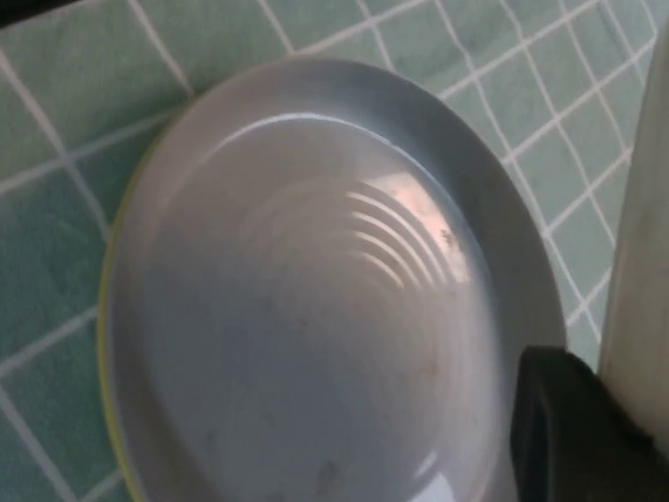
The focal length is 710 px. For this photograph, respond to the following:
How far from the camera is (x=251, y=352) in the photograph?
0.215 metres

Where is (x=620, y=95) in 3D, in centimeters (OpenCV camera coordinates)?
(15.4, -8.4, 38.7)

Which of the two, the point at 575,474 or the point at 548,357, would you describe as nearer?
the point at 575,474

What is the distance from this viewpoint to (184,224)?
0.212 meters

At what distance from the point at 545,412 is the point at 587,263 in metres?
0.265

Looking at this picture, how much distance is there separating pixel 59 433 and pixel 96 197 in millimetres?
62

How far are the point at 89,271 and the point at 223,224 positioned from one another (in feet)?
0.145

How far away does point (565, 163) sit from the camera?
0.347 m

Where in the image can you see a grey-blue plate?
(299, 336)

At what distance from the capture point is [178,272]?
208 millimetres

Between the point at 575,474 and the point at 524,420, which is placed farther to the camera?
the point at 524,420

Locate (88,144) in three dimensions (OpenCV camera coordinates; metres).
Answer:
(-0.067, -0.029, 0.196)

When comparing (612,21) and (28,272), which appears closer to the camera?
(28,272)

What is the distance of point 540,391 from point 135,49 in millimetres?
159

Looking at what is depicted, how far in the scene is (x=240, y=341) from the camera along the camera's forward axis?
0.214 m

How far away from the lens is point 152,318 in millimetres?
201

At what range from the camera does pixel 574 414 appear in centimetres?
9.1

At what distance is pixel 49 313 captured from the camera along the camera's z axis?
182 mm
